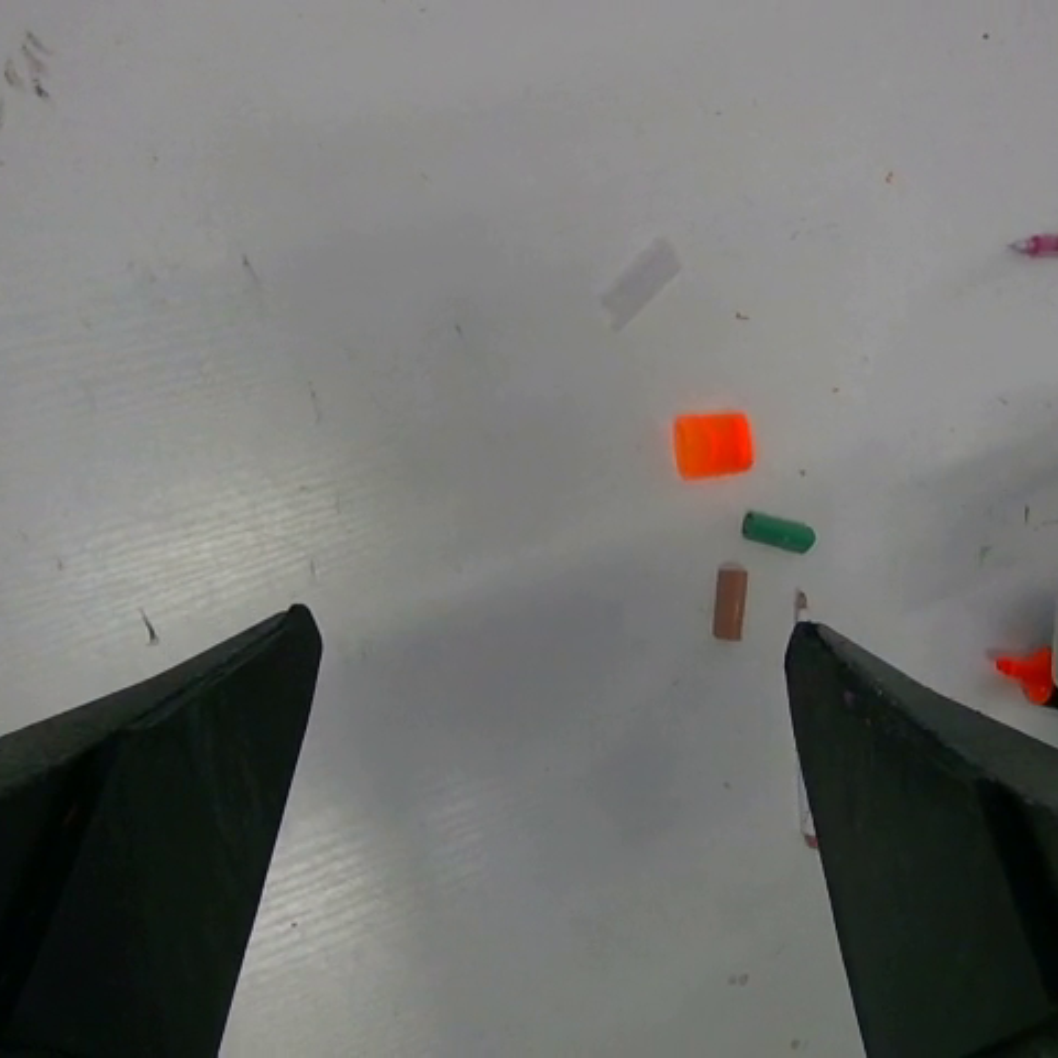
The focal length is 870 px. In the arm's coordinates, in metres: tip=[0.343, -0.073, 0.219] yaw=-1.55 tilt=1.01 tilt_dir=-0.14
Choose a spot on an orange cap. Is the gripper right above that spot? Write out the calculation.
Orange cap: pixel (713, 446)
Where the gripper would land: (446, 630)
Error right in the image ~ 0.113 m
Error up in the image ~ 0.083 m
Image right, in the arm's axes = (cos(yaw), sin(yaw)) = (cos(-1.55), sin(-1.55)) = (0.021, -1.000)
Image up, in the arm's axes = (-sin(yaw), cos(yaw)) = (1.000, 0.021)
Move = error right * image right + error up * image up = 0.113 * (0.021, -1.000) + 0.083 * (1.000, 0.021) = (0.085, -0.111) m
New position = tip + move = (0.343, -0.073) + (0.085, -0.111) = (0.428, -0.184) m
Distance to move = sqrt(0.085**2 + (-0.111)**2) = 0.140 m
Lined up (within 0.02 m)? 0.140 >= 0.02, so no
